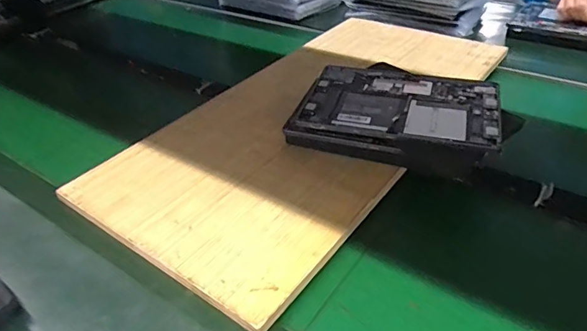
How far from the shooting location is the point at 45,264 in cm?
52.9

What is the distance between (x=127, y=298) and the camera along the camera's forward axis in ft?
1.56

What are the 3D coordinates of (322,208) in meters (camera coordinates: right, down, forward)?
(0.034, 0.049, 0.538)

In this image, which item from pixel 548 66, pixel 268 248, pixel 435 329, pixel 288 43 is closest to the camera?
pixel 435 329

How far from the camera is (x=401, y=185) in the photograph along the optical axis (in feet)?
1.93

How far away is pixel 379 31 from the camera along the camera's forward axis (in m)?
0.93

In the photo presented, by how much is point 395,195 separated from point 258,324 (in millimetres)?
256

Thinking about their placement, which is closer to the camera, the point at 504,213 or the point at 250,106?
the point at 504,213

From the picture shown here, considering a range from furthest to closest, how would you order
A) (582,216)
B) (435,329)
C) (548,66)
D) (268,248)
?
(548,66)
(582,216)
(268,248)
(435,329)

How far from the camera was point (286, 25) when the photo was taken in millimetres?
1101

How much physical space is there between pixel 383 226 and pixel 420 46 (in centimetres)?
42.5

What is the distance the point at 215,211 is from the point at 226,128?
17.4 centimetres

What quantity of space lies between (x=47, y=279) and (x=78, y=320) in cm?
7.9

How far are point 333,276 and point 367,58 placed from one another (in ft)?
1.61

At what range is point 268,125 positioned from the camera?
68.2 cm

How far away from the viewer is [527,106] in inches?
33.26

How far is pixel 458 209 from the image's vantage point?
0.58 m

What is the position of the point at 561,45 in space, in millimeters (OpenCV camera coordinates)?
(514, -229, 876)

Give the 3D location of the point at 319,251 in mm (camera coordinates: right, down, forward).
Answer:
(27, 89, 487)

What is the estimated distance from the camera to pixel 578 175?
33.69 inches

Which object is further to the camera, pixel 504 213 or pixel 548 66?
pixel 548 66

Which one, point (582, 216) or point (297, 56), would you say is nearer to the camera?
point (582, 216)

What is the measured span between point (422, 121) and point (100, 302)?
1.394ft
